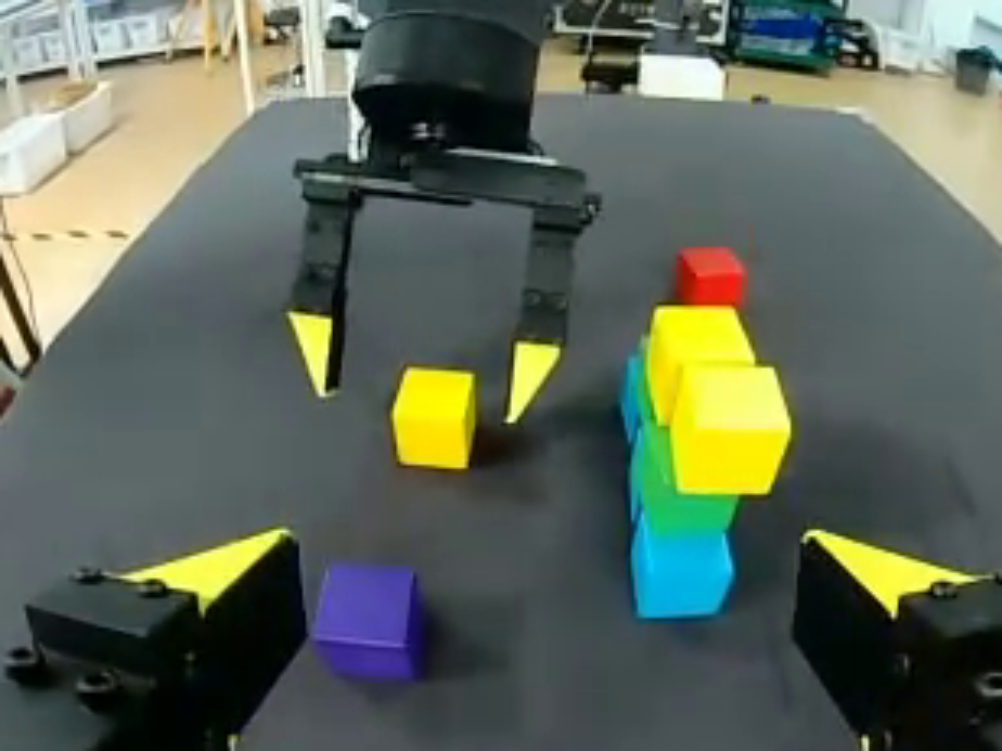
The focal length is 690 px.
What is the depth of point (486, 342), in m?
0.361
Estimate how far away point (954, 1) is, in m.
4.077
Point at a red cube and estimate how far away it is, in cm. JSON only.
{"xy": [707, 274], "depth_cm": 37.7}
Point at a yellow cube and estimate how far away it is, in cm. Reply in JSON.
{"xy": [434, 404], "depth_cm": 27.7}
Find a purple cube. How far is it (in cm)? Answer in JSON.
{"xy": [369, 616], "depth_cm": 19.3}
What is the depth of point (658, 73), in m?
2.469
